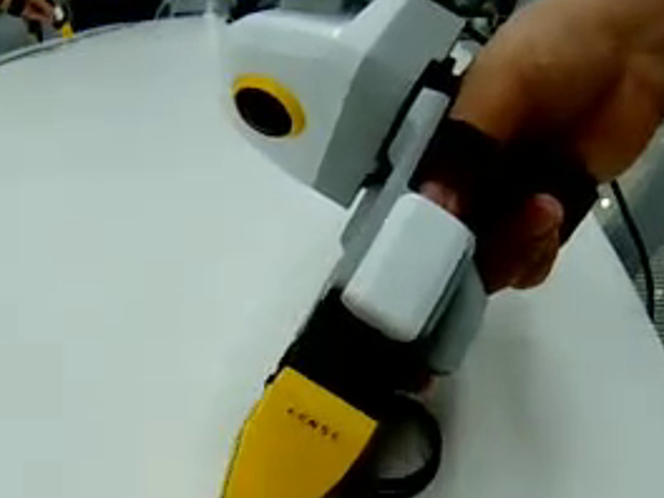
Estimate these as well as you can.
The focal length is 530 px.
Question: Are the camera and point (x=343, y=401) separated by more than 6 inches?
Answer: No.

Question: Measure point (x=343, y=401) to point (x=612, y=220), straight line. (Unit: inches) Roughly is fine. Leave out the unit.
Answer: 14

Question: Compare point (x=217, y=162) with point (x=614, y=96): which one is closer to the camera?
Answer: point (x=614, y=96)

